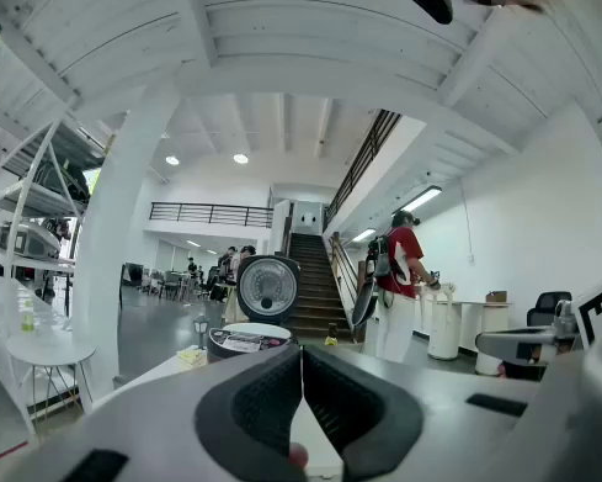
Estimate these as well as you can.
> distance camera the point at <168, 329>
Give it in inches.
89.4
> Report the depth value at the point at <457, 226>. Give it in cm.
235.6
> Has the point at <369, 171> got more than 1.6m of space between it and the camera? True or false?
True
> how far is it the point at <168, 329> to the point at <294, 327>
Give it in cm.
200.7
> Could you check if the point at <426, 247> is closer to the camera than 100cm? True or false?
False
